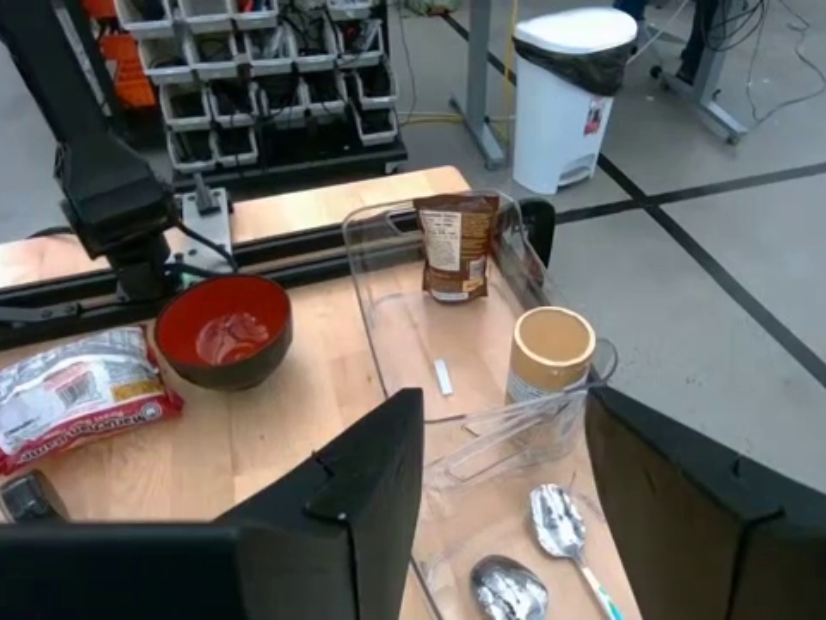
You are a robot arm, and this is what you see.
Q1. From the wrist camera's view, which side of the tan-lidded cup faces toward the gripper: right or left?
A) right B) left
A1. B

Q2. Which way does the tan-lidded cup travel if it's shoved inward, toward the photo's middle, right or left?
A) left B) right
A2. A

